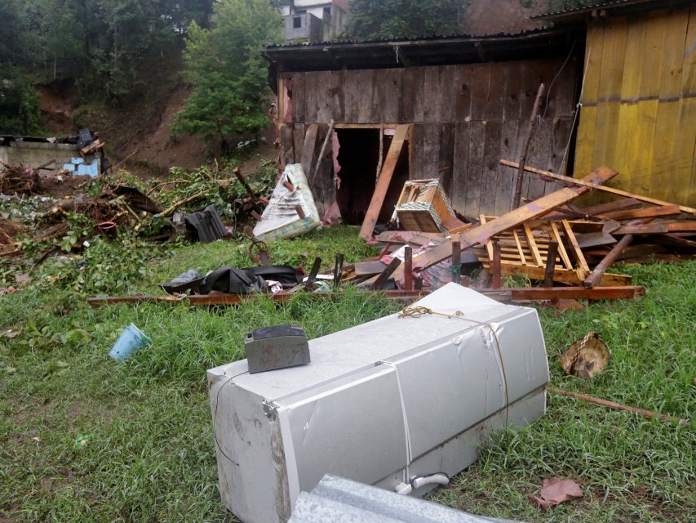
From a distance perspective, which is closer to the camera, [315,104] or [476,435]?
[476,435]

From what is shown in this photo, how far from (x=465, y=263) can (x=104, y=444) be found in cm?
435

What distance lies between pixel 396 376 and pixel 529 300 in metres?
2.94

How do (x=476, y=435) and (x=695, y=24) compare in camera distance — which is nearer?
(x=476, y=435)

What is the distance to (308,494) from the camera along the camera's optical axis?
1389 millimetres

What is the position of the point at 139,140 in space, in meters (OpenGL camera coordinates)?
(-11.86, 6.86, -30.36)

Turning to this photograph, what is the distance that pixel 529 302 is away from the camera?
4988 mm

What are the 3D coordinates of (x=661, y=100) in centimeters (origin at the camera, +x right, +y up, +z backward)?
(419, 215, -708)

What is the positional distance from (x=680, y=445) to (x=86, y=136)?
2299 cm

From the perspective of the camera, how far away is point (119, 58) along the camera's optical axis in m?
31.0

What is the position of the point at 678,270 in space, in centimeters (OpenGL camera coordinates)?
(365, -10, -584)

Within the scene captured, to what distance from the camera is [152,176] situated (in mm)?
27586

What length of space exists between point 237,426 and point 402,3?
24.6 meters

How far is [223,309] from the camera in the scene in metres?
5.47

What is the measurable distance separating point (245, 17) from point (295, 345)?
26.3 metres

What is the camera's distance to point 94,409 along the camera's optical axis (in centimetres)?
385

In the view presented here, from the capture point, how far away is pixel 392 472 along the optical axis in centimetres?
241

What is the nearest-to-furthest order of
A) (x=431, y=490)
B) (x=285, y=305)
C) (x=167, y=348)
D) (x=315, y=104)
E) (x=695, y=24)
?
(x=431, y=490) → (x=167, y=348) → (x=285, y=305) → (x=695, y=24) → (x=315, y=104)

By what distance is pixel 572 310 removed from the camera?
4.91 m

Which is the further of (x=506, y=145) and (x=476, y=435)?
(x=506, y=145)

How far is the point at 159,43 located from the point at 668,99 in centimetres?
3116

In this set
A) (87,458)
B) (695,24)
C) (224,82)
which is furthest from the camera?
(224,82)

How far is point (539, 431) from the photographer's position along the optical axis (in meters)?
3.20
